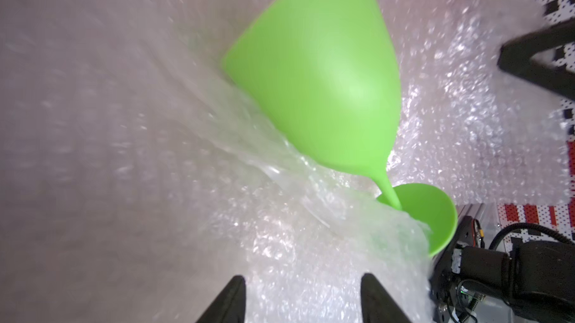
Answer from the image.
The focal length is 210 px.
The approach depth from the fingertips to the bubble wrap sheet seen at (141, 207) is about 26 millimeters.
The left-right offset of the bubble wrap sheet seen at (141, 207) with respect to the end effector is 82 millimeters left.
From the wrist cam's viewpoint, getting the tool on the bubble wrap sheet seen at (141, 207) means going up.
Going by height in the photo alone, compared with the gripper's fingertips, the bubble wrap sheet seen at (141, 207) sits higher.
